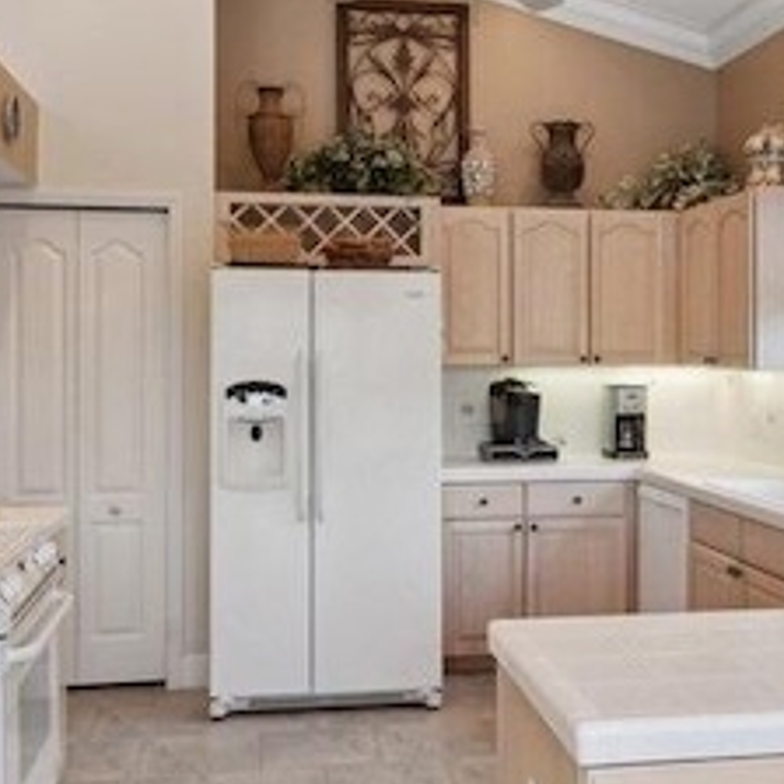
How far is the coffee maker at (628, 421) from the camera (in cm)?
572.5
